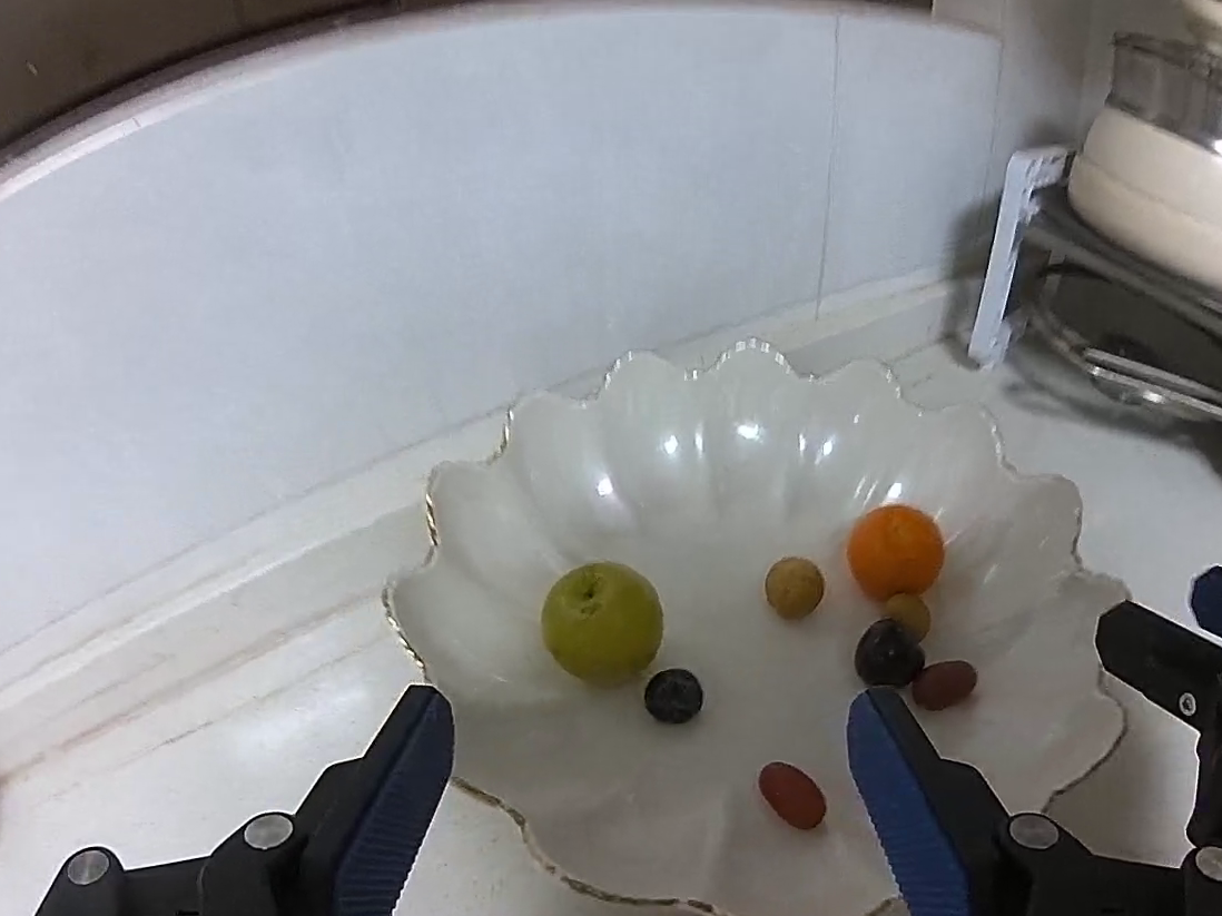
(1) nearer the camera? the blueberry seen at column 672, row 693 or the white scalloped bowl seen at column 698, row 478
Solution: blueberry
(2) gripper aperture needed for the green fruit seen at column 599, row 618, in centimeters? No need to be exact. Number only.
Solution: 5
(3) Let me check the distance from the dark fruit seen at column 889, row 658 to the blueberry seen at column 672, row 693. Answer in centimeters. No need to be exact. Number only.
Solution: 9
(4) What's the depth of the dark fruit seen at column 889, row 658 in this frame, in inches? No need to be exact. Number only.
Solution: 10
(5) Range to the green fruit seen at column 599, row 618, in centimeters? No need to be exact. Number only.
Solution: 25
